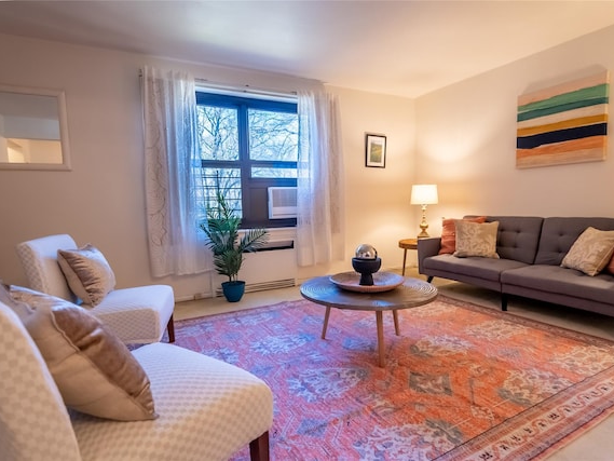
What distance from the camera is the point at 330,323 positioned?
2723mm

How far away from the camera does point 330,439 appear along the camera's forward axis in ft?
4.62

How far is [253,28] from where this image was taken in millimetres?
2750

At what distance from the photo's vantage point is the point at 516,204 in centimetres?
365

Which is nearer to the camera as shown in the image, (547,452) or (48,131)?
(547,452)

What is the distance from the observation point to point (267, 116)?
3893 millimetres

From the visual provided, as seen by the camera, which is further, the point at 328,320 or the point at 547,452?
the point at 328,320

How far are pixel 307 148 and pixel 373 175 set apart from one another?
113 cm

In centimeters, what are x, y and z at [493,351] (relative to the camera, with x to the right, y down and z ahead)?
(119, 77, 216)

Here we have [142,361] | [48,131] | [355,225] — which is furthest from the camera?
[355,225]

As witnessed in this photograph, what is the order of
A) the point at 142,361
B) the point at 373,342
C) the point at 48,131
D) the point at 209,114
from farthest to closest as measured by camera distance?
the point at 209,114
the point at 48,131
the point at 373,342
the point at 142,361

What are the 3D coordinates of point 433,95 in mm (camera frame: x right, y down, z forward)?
(1679, -1795, 4516)

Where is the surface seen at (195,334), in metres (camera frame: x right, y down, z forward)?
(-0.85, 0.79, 2.59)

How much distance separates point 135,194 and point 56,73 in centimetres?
116

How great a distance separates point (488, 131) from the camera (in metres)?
3.88

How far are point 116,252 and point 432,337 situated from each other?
283 cm

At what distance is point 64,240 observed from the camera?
7.50 feet

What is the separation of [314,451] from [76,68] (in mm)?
3464

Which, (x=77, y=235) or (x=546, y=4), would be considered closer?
(x=546, y=4)

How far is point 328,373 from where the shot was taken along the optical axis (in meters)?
1.95

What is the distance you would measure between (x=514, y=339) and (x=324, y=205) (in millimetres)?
2308

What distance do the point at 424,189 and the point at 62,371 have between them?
4.03m

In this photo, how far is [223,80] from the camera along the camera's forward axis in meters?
3.55
